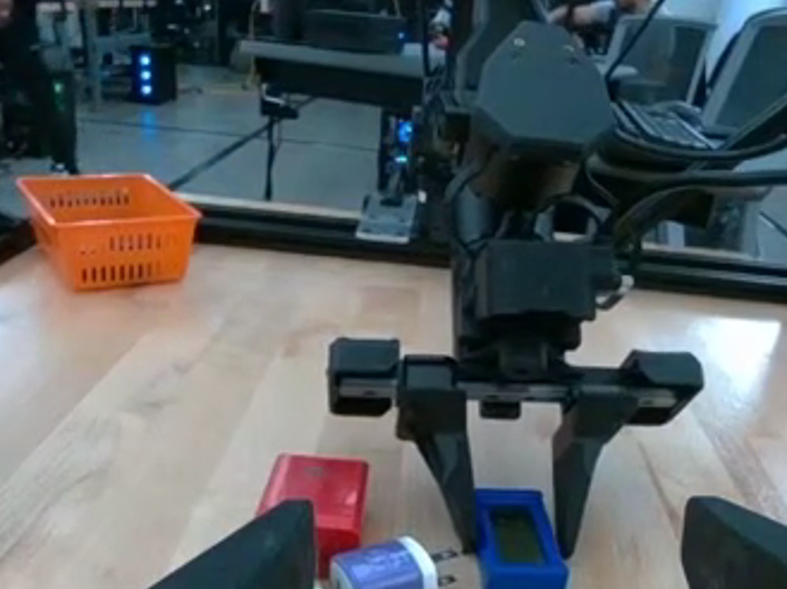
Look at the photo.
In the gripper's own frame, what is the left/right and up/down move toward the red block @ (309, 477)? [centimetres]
It's 6.4cm left and 10.5cm down in the gripper's frame.
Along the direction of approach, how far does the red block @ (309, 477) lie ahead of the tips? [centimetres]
22.5cm from the fingertips.
